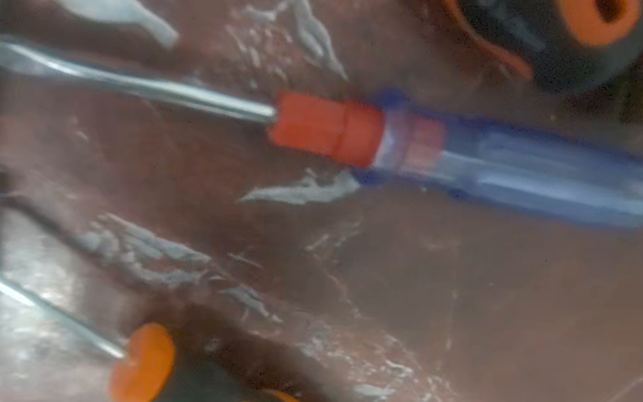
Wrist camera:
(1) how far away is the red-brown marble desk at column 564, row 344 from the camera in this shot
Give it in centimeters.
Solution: Depth: 15.8 centimeters.
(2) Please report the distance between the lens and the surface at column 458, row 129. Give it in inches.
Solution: Close to 4.3 inches.
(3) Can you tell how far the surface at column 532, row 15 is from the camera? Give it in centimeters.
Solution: It's roughly 10.0 centimeters from the lens.
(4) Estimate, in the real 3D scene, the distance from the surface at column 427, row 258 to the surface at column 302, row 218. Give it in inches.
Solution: My estimate is 1.6 inches.
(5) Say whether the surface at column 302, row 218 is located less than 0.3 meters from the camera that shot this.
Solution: yes
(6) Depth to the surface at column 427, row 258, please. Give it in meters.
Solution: The depth is 0.133 meters.
